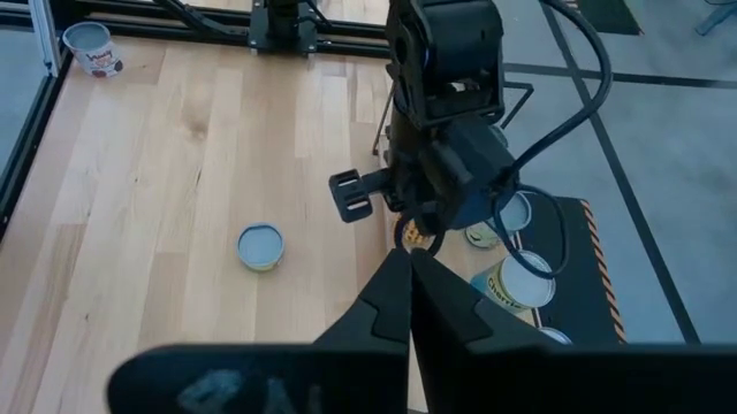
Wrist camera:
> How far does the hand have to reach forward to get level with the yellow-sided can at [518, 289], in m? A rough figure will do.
Around 0.27m
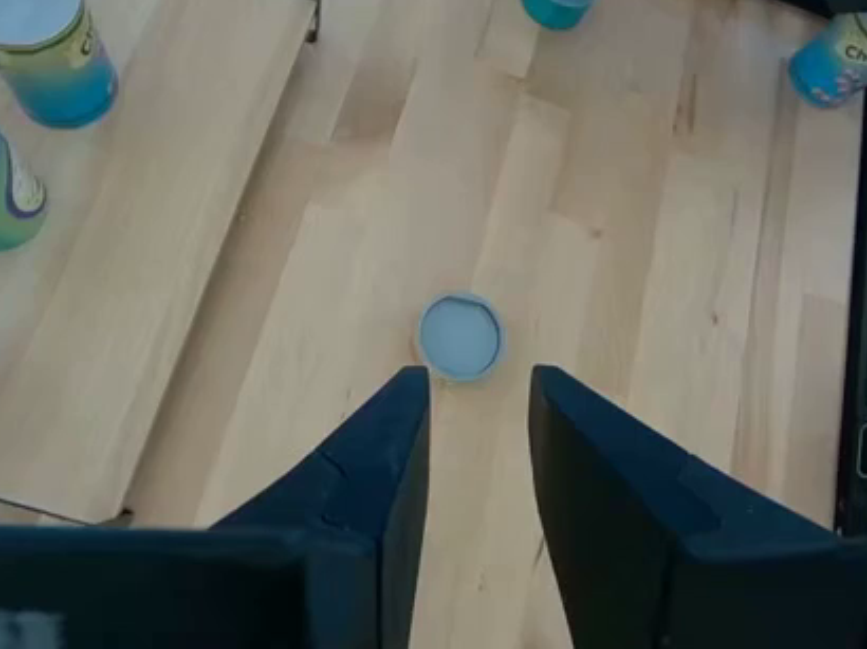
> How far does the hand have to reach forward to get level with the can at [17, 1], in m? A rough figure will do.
Around 0.32m
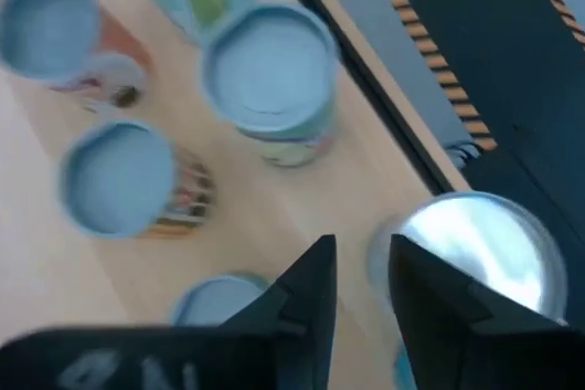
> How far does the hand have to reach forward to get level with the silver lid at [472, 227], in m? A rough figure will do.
Around 0.03m
